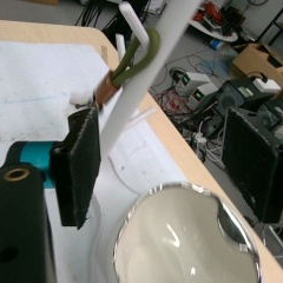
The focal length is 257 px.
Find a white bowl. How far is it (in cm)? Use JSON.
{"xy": [181, 240], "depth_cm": 27.4}
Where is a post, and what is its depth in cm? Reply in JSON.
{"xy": [142, 73], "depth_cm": 20.9}
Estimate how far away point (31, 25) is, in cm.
47.0
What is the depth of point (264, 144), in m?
0.082
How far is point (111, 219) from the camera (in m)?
0.279
